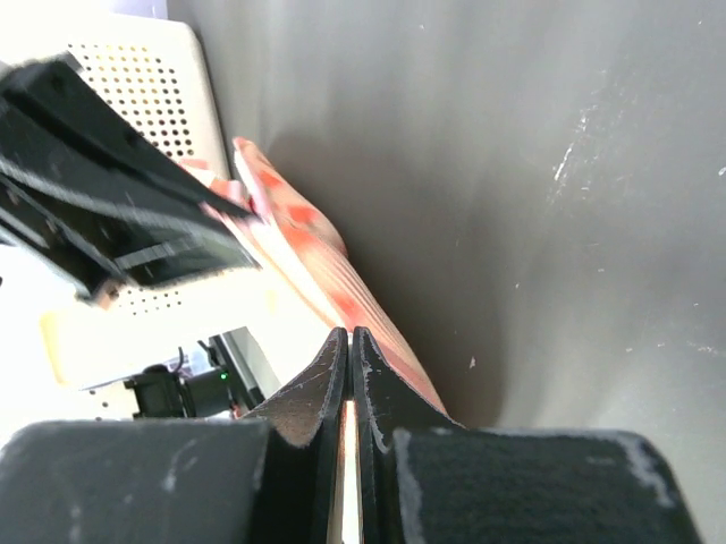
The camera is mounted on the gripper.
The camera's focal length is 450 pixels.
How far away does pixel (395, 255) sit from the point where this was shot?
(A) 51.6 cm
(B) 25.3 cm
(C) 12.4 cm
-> B
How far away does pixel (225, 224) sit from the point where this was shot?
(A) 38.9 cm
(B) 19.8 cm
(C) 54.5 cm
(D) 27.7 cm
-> B
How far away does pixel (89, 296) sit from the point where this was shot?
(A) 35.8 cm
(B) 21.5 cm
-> B
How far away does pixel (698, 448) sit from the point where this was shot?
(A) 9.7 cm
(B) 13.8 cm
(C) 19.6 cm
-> B
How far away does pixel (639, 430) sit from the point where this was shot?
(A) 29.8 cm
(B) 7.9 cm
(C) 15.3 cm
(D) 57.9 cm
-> C
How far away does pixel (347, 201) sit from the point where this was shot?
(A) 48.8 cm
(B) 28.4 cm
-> B
